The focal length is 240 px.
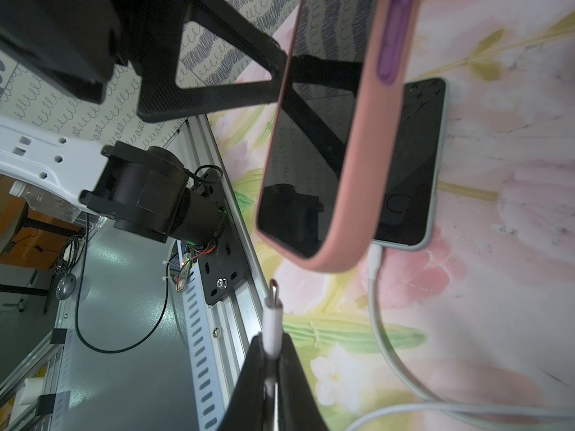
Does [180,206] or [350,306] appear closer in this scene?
[350,306]

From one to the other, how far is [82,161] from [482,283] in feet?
1.09

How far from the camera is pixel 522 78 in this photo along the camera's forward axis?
20.2 cm

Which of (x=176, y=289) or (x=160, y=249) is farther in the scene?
(x=160, y=249)

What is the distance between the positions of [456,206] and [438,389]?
12.0 cm

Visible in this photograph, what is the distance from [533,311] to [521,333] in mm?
14

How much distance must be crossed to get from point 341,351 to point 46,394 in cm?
63.2

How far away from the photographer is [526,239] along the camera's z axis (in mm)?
170

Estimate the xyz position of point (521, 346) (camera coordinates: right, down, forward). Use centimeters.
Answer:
(13.6, 7.2, 15.5)

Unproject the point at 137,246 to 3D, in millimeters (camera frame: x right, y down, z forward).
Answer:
(-297, 58, 454)

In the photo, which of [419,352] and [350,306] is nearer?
[419,352]

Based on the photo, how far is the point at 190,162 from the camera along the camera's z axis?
45.2 cm

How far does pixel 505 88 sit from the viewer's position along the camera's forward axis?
0.677 ft

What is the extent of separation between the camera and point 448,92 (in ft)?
0.74

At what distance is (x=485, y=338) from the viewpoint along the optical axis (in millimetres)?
164

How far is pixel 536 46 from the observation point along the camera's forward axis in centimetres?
20.5

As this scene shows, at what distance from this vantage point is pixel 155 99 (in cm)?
10.8

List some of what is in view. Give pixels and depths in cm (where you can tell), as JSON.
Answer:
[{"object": "white cable", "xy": [374, 310]}, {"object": "plug", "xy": [272, 317], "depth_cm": 7.6}]
